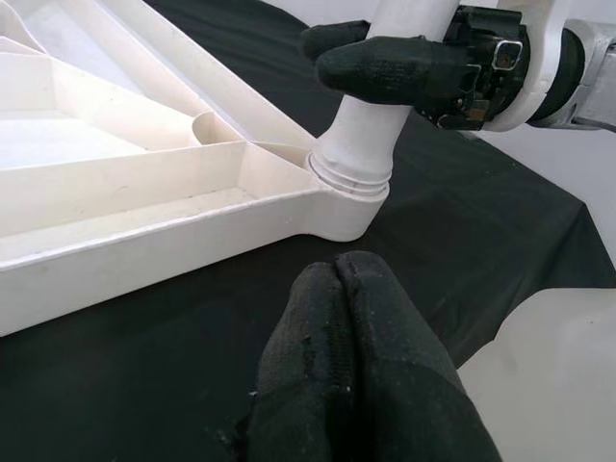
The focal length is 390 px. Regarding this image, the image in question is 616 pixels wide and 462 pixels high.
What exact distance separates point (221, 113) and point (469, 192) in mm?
259

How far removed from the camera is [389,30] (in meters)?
0.179

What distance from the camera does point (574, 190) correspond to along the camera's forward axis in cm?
49.8

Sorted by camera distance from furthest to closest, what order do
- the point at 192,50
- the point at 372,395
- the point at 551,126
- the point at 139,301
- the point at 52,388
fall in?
1. the point at 192,50
2. the point at 551,126
3. the point at 139,301
4. the point at 52,388
5. the point at 372,395

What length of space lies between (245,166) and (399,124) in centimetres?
9.3

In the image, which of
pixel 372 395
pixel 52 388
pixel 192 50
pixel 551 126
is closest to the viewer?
pixel 372 395

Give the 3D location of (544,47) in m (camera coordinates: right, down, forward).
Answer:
(0.103, -0.080, 0.172)

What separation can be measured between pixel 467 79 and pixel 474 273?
16.8 cm

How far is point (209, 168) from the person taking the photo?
0.221 meters

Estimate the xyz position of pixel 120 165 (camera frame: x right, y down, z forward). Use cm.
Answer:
(-8.8, -3.0, 18.2)

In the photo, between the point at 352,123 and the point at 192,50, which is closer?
the point at 352,123

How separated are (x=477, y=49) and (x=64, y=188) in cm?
18.9

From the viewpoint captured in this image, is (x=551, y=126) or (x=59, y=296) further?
(x=551, y=126)

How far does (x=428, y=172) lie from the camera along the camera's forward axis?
0.411 metres

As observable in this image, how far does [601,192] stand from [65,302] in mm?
563

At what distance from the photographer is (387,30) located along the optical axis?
0.590 feet

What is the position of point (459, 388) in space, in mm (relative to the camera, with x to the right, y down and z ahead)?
(23, 25, 61)

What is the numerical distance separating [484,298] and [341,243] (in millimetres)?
121

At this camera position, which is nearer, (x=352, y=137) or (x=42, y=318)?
(x=42, y=318)

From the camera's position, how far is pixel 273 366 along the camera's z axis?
66 mm

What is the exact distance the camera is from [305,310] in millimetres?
73

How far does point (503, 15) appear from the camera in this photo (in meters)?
0.172

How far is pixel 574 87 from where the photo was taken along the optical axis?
0.630 ft
